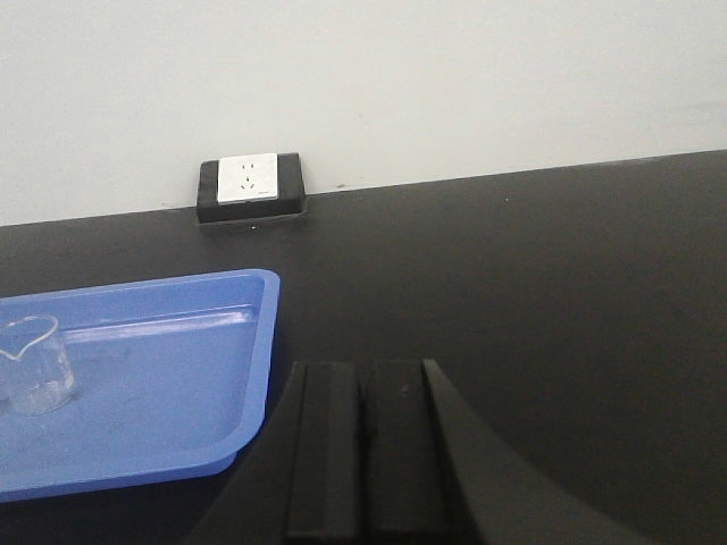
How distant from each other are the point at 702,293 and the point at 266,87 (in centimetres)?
60.7

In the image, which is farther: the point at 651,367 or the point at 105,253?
the point at 105,253

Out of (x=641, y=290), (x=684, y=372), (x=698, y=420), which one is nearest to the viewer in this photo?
(x=698, y=420)

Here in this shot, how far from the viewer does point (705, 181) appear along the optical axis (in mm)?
703

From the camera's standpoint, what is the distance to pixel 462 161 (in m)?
0.868

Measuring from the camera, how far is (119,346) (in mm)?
476

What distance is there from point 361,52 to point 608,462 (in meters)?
0.640

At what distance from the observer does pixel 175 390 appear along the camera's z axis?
416 millimetres

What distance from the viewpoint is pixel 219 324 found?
49.4 centimetres

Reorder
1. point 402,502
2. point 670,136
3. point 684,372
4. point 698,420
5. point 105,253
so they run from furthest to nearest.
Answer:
point 670,136 > point 105,253 > point 684,372 > point 698,420 > point 402,502

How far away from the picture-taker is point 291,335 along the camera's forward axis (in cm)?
46.8

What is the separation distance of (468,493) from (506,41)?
0.822 meters

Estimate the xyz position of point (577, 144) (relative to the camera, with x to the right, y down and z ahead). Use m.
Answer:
(0.327, -0.168, 0.865)

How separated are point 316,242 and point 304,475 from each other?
575mm

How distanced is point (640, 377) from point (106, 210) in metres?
0.773

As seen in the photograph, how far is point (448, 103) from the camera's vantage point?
2.730 feet

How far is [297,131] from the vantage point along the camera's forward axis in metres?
0.840

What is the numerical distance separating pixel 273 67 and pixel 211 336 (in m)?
0.467

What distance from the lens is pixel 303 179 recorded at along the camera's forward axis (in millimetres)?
869

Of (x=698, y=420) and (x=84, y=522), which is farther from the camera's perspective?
(x=698, y=420)

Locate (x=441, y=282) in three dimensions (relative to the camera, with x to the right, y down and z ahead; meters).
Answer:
(0.074, 0.026, 0.530)

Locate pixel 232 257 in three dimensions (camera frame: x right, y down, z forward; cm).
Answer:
(-14.8, 0.3, 63.8)

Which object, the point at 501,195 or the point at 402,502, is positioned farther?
the point at 501,195
